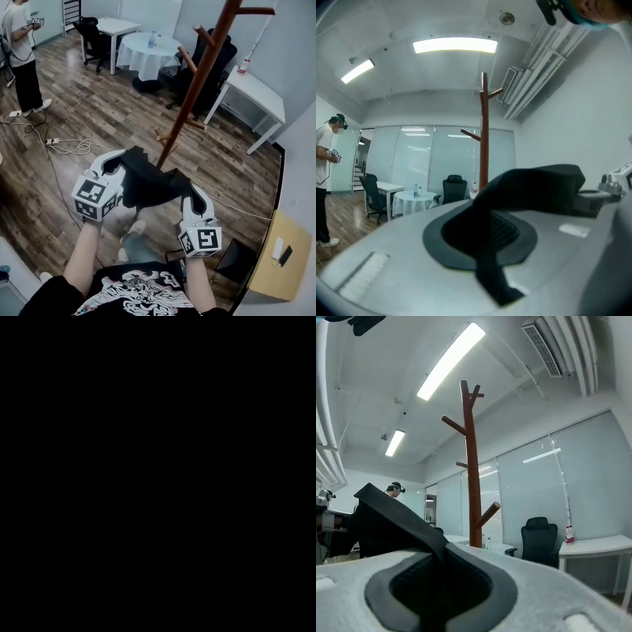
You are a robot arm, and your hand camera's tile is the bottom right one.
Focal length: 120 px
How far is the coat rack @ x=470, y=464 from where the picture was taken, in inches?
I'd estimate 14.3 inches.

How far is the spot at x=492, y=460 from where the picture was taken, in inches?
I'd estimate 107.2 inches.

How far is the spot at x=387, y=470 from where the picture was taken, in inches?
I'd estimate 144.8 inches.

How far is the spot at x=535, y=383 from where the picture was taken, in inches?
I'd estimate 72.4 inches.

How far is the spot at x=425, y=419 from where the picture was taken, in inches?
I'd estimate 107.7 inches.

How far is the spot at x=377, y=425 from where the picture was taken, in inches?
I'd estimate 96.1 inches.

